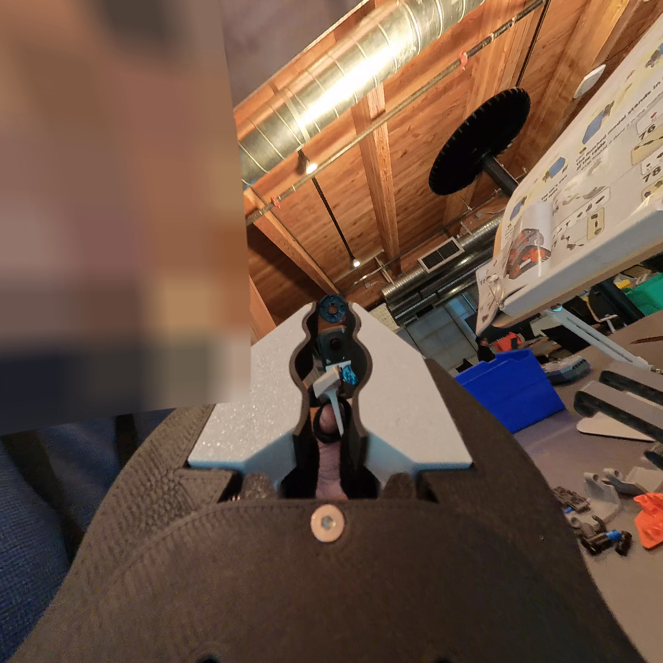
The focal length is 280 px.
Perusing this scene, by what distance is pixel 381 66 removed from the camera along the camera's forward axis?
1.371m

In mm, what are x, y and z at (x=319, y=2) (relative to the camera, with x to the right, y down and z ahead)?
(-45, -1271, 1075)

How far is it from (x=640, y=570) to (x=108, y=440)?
0.382 m

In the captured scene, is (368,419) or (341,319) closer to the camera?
(368,419)

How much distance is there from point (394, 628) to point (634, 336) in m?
0.817

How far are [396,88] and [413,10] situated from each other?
1.330m

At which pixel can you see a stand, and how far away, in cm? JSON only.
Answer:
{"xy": [581, 201], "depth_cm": 30.0}

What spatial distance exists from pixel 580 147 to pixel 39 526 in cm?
60.1

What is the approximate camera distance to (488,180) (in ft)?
15.309

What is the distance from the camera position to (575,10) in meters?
2.701

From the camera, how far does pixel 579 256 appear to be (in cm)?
26.3

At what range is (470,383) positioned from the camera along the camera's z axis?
1.495 ft

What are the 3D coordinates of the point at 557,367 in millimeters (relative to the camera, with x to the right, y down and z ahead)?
(432, 68, 531)

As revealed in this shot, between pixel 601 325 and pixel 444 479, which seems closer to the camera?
pixel 444 479

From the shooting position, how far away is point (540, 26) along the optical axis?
2593 mm

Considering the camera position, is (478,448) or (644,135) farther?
(644,135)

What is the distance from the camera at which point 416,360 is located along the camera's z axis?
0.308 ft

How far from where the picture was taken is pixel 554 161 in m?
0.383
